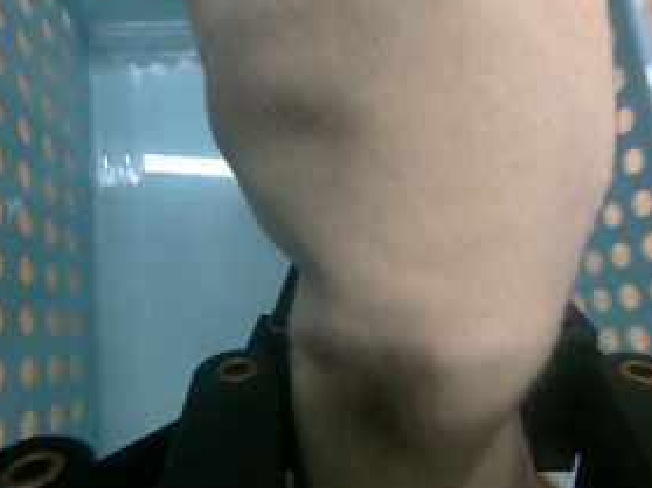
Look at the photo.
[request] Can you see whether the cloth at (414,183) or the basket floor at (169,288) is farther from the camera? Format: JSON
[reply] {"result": "basket floor"}
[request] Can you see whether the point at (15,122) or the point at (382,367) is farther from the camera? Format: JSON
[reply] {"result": "point at (15,122)"}
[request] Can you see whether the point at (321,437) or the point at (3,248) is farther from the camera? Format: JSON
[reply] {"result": "point at (3,248)"}
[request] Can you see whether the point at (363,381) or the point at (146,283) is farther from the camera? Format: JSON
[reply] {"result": "point at (146,283)"}
